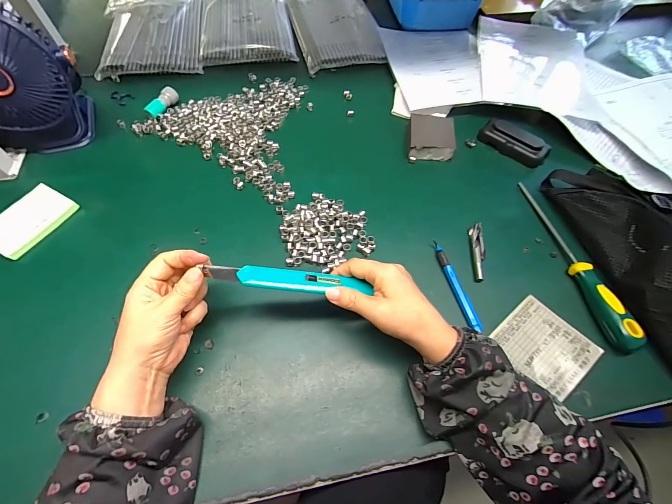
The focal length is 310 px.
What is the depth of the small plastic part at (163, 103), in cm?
51.1
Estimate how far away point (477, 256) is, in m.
0.391
